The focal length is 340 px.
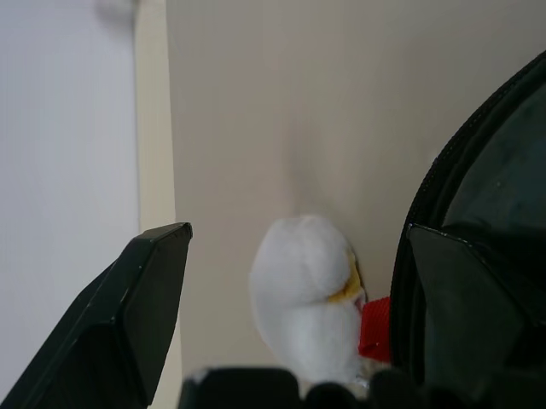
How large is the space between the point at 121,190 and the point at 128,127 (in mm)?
106

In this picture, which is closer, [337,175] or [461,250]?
[461,250]

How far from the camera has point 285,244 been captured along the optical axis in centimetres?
16.1

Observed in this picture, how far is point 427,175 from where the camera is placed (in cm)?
10.5

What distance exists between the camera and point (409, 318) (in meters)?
0.108

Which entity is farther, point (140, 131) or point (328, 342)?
point (140, 131)

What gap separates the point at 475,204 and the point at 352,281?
2.47 inches

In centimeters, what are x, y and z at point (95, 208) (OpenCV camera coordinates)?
(-28.2, 0.4, 53.3)

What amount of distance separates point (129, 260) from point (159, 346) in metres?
0.021

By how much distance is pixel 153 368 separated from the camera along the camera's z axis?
0.070 metres

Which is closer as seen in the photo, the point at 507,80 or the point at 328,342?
the point at 507,80

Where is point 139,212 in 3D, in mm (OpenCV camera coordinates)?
(-224, 11, 562)

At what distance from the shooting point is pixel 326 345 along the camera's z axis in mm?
139

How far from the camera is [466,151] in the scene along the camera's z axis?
0.302 ft

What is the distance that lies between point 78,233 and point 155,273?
1.733 ft

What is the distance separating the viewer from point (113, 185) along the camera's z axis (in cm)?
54.7

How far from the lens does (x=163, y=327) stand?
0.251ft
